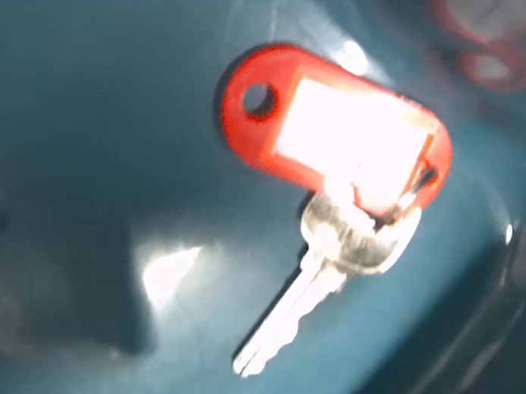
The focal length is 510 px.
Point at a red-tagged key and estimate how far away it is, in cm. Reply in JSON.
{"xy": [318, 125], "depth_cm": 9.3}
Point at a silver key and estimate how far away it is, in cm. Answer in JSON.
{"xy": [348, 248], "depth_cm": 10.6}
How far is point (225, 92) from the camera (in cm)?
8.7
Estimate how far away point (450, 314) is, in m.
0.122
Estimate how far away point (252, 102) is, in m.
0.089
